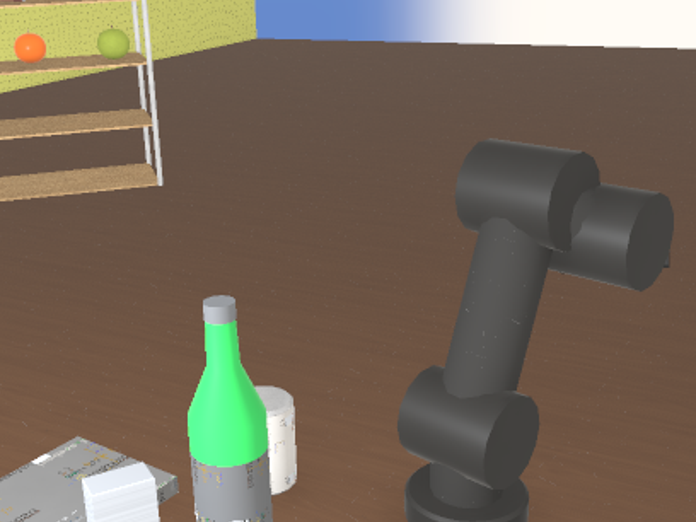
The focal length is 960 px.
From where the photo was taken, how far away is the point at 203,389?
2.898 feet

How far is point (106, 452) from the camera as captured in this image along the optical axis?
115.9cm

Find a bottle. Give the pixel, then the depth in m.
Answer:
(231, 466), 0.885 m

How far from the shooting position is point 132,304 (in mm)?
1689

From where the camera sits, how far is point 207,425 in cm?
87.6

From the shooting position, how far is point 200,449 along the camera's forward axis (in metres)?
0.888

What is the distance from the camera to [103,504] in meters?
0.950

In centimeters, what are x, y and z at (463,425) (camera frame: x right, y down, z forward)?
(11.6, 16.8, 97.5)

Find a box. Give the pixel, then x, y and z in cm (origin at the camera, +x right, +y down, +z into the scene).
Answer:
(121,516), at (-23.3, 26.2, 96.5)

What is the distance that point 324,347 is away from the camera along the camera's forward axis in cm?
150.0

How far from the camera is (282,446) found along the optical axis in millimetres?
1088
